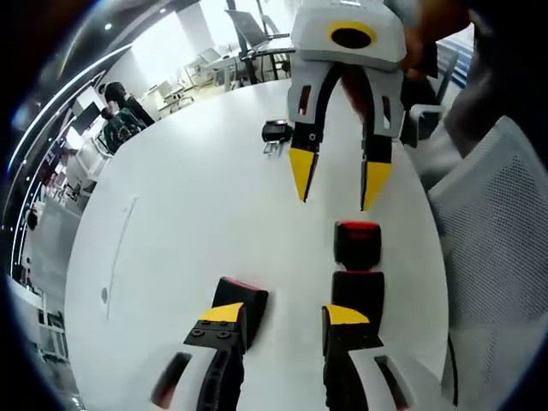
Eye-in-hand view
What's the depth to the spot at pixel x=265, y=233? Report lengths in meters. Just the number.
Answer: 0.225
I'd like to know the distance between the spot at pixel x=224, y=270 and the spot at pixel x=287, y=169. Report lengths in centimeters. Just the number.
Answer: 16.9
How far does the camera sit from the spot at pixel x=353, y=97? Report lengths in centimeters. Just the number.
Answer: 13.6
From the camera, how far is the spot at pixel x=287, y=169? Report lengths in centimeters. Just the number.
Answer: 26.7
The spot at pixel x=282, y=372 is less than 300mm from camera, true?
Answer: Yes
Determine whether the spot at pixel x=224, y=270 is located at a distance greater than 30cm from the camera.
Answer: No
